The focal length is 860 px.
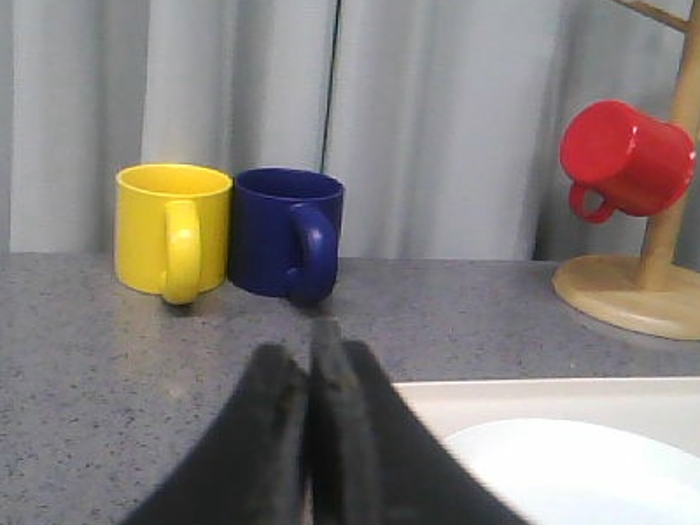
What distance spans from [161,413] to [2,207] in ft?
1.027

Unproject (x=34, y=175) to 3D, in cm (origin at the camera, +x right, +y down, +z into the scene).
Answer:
(-25.3, -6.9, 67.5)

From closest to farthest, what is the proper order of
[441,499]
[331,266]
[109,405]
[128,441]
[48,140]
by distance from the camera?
[441,499] < [128,441] < [109,405] < [331,266] < [48,140]

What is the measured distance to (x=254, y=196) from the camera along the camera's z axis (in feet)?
2.085

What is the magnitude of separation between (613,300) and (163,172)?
0.371m

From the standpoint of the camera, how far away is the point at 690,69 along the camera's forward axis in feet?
2.125

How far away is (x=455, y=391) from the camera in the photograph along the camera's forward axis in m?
0.535

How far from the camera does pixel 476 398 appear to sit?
536mm

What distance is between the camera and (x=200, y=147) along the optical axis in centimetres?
69.8

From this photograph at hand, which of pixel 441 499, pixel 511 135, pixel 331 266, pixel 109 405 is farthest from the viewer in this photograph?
pixel 511 135

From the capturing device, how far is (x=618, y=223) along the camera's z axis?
801mm

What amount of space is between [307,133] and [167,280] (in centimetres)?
18.2

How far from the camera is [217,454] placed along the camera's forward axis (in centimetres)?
8.6

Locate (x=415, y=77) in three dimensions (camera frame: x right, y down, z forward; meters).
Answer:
(0.055, -0.155, 0.715)

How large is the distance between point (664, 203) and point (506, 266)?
169 millimetres

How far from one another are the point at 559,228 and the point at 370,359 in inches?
28.26

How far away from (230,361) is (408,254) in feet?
0.884

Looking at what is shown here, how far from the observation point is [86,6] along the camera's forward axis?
2.127 ft

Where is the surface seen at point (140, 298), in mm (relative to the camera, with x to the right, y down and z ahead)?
(-155, 27, 631)

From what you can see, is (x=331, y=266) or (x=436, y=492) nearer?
(x=436, y=492)

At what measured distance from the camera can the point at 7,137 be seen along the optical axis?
68.2cm

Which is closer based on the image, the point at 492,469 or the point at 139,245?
the point at 492,469

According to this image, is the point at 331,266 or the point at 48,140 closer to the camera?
the point at 331,266
